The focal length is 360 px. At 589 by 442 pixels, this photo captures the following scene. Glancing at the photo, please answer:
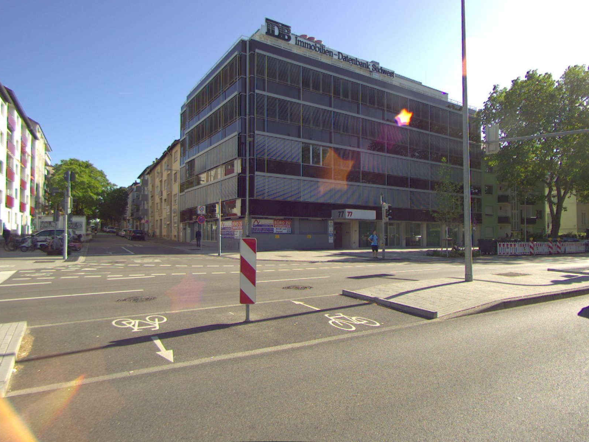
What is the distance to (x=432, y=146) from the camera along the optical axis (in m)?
43.3

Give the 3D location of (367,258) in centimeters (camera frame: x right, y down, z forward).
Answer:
(400, 201, 2025)

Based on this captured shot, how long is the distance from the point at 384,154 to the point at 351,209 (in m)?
8.83

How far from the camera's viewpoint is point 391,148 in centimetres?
3938

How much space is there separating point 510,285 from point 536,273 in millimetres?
3137

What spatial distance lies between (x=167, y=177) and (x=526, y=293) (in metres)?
50.0

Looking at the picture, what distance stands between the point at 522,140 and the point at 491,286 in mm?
35198

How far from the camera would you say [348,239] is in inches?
1427

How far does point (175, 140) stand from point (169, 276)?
39.0 metres

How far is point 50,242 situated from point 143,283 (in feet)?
51.9

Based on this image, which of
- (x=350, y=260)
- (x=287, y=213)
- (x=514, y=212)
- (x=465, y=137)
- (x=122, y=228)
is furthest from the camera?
(x=122, y=228)

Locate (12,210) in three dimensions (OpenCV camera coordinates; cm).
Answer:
(-3204, -116, 3965)

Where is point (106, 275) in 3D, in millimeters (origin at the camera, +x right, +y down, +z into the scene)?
(-5945, 1661, 11203)

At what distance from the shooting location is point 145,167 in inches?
2826

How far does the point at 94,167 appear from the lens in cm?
7537

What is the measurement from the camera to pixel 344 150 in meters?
35.0

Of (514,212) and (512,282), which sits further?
(514,212)

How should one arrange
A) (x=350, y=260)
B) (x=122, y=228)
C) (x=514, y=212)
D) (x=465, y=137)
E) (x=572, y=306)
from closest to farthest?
(x=572, y=306) < (x=465, y=137) < (x=350, y=260) < (x=514, y=212) < (x=122, y=228)

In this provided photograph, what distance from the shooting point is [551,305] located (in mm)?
7564

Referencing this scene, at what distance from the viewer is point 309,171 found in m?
32.9

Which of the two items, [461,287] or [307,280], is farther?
[307,280]

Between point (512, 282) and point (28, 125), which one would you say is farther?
point (28, 125)

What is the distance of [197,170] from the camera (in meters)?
37.7
